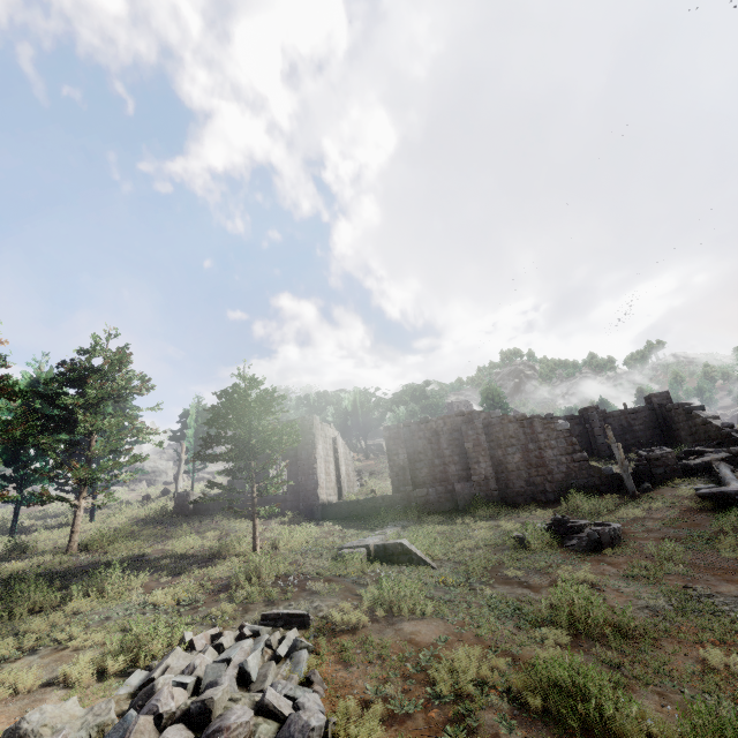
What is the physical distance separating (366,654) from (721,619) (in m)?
7.64

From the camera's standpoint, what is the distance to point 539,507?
20.3 m

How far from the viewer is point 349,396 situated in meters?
64.6

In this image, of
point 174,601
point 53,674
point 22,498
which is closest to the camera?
point 53,674

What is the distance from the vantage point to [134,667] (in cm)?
716

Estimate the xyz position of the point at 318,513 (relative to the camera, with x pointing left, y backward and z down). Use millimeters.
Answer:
(3218, -23672, 9284)

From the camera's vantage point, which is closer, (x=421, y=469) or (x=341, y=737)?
(x=341, y=737)

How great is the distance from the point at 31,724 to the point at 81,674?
2.53m

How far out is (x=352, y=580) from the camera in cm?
1105

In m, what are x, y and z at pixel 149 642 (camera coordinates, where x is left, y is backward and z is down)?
(4.43, -7.45, 5.53)

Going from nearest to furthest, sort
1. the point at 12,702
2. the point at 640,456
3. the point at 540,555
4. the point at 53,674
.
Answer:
the point at 12,702 → the point at 53,674 → the point at 540,555 → the point at 640,456

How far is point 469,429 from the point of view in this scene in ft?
75.6

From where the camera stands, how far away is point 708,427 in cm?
2280

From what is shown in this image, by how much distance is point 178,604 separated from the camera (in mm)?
10375

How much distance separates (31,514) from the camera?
3303cm

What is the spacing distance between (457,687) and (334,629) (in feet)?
10.4

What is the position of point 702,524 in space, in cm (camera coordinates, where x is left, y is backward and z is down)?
(-1233, -1362, 573)

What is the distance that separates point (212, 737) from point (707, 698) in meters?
7.41

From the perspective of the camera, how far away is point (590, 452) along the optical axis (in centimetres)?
2927

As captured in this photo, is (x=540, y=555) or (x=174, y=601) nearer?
(x=174, y=601)

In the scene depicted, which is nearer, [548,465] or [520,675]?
[520,675]

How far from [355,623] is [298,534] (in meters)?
8.64

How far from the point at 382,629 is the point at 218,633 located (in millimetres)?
3450
